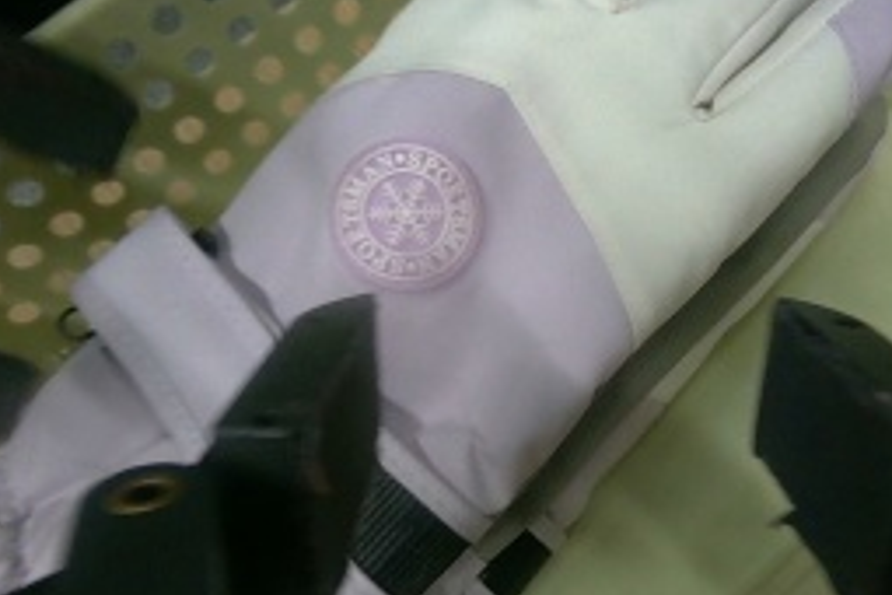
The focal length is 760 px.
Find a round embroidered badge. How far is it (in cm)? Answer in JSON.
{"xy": [407, 215], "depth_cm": 13.8}
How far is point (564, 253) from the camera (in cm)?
13.3
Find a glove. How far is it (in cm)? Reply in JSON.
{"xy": [491, 232], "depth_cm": 13.8}
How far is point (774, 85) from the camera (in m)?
0.145
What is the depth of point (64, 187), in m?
0.210
